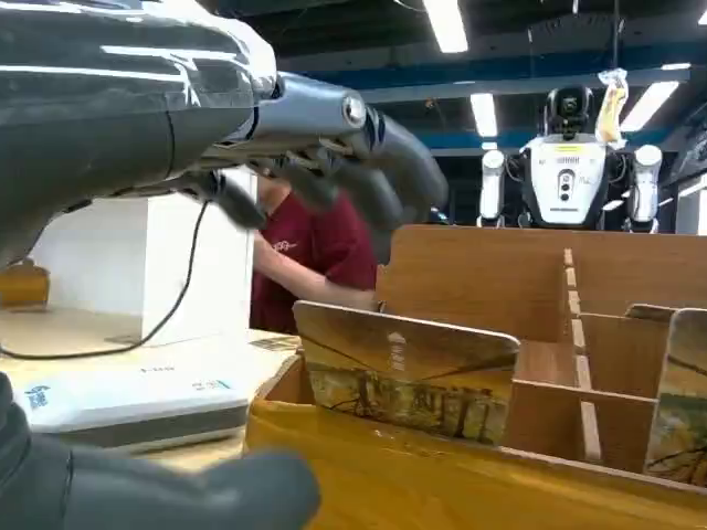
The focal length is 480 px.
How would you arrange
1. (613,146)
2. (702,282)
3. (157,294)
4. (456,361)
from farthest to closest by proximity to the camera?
(613,146)
(157,294)
(702,282)
(456,361)

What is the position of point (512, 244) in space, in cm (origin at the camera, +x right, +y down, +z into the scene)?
(8.7, -1.1, 26.6)

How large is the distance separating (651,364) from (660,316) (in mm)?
20

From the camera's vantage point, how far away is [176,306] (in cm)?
55.8

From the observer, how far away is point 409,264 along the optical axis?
0.929 feet

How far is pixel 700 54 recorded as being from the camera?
3485 millimetres

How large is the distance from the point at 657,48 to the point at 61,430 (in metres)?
4.45

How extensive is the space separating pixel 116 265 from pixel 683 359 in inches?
33.03

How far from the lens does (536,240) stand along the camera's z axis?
0.860ft

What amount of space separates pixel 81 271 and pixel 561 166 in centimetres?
172.8

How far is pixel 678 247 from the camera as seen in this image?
23.9cm

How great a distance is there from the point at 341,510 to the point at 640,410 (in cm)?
9.3

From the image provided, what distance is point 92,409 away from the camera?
24.1cm

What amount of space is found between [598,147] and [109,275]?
1.78 meters

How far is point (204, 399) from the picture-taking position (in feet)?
0.91

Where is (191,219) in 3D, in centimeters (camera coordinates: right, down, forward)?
(-20.2, -5.7, 57.8)

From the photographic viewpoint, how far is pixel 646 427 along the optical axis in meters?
0.14

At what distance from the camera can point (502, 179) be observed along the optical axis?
2038 millimetres

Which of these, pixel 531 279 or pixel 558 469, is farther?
pixel 531 279

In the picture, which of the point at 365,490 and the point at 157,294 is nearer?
the point at 365,490

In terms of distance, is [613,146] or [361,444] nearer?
[361,444]

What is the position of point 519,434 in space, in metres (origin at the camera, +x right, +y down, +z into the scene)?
(0.053, 0.054, 0.154)

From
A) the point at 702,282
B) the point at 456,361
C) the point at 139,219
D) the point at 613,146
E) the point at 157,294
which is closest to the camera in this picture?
the point at 456,361
